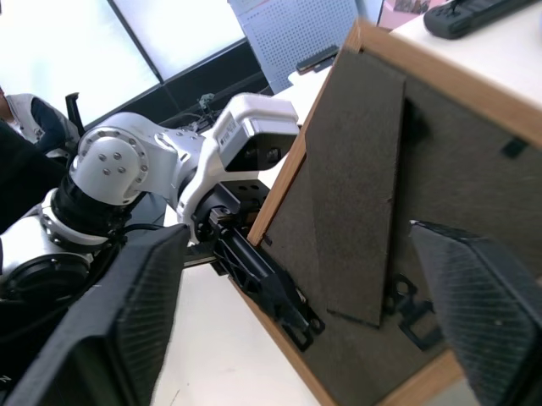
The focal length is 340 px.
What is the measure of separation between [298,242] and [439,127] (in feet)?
0.293

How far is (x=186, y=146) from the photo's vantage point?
251mm

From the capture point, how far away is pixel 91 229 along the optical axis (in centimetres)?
27.4

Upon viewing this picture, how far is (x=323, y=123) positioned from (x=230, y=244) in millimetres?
91

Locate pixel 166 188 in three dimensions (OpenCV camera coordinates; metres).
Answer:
(-0.078, -0.011, 0.259)

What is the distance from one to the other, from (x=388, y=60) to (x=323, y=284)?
0.104m

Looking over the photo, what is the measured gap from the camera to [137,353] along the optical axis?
0.210 ft

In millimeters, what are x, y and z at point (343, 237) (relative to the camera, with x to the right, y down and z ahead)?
(34, 15, 149)

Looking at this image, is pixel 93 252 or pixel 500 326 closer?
pixel 500 326

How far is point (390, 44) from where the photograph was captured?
0.405ft

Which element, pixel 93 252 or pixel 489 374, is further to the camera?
pixel 93 252

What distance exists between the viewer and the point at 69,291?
0.288m

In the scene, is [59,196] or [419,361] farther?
[59,196]

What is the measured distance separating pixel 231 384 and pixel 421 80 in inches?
10.57

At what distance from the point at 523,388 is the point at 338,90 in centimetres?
11.2

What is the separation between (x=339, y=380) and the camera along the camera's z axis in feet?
0.567

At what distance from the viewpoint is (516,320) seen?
6.0 cm

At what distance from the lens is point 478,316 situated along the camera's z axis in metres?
0.071

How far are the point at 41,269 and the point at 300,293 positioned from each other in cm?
21.6

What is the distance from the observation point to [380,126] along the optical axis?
4.94 inches

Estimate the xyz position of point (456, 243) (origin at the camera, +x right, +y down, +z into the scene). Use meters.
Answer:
(0.045, 0.010, 0.078)

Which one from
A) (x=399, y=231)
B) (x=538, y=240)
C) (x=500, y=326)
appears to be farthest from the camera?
(x=399, y=231)

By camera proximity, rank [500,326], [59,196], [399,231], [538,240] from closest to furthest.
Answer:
[500,326] < [538,240] < [399,231] < [59,196]
